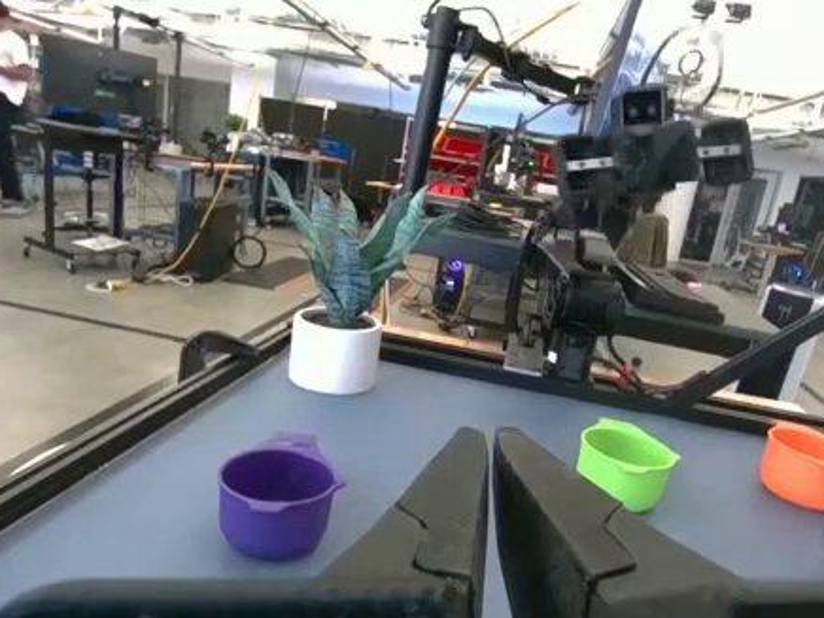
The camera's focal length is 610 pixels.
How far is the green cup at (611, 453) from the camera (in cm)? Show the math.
Real span ≈ 7.9 cm
Edge pixels: (582, 434), (664, 489)
Span in pixels = √((664 − 582)² + (489 − 434)²) = 99 px
Distance from the camera = focal length × real span / span in pixels = 610 × 7.9 / 99 = 48.7 cm
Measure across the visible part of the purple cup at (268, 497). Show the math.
Real span ≈ 6.6 cm
Edge pixels: (220, 497), (331, 497)
Span in pixels = 331 − 220 = 111 px
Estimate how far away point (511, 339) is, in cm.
86.2
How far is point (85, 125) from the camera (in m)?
3.729
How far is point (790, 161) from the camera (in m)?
3.830
